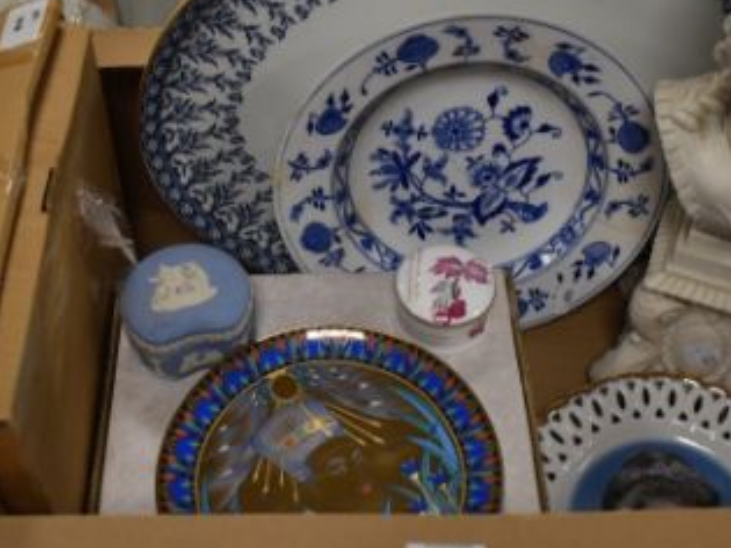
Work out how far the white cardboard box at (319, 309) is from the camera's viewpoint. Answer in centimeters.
98.9

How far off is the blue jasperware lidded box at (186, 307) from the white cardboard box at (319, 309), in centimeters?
10.9

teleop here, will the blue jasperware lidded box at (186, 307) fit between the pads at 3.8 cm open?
no

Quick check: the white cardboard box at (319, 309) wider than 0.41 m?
no

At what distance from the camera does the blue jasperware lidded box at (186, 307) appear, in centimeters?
91.4

